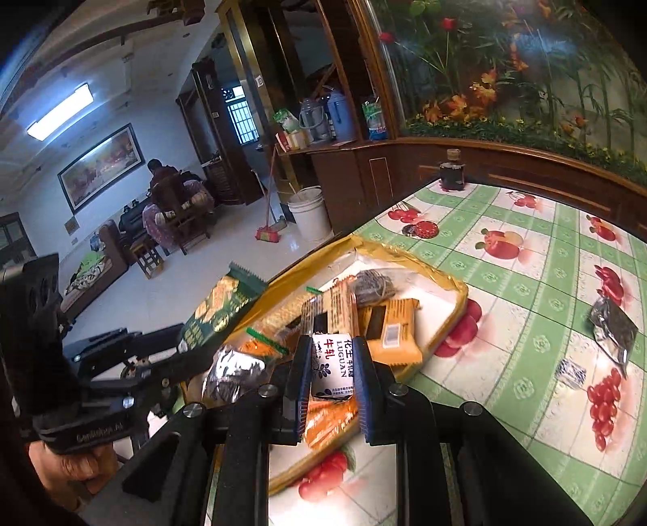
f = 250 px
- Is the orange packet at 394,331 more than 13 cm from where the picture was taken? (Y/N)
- Y
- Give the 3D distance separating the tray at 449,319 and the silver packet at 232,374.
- 21.2 cm
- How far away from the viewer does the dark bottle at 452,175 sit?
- 47.7 cm
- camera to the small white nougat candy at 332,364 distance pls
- 10.8 cm
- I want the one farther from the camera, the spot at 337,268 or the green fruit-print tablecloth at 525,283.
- the spot at 337,268
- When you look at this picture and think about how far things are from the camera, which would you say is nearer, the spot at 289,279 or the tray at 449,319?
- the tray at 449,319
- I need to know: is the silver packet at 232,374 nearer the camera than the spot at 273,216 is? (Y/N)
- Y
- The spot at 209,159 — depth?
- 392.9 cm
